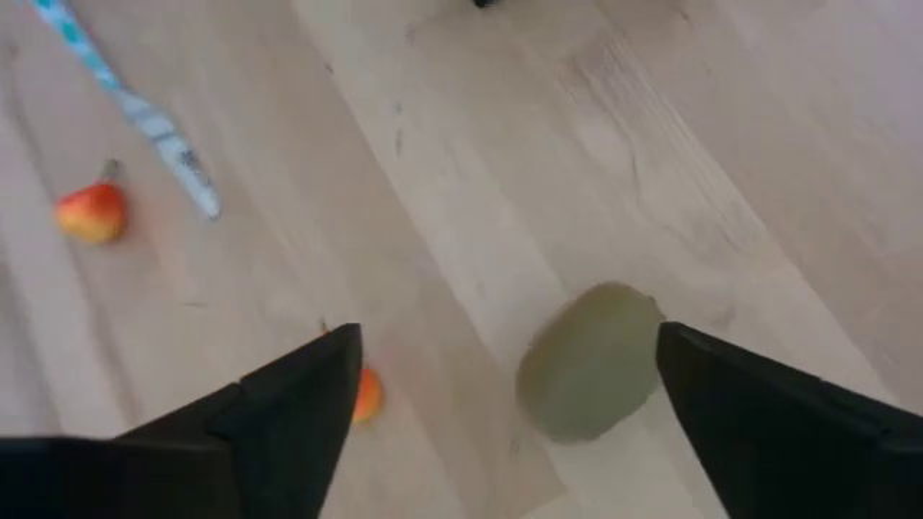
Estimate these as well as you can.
- Move the jaws to point at the kiwi: how far each way? Roughly is fine.
- right 4 cm, then down 4 cm
- Estimate how much forward motion is left before the fingertips draw level with the kiwi. Roughly is fine.
- 6 cm
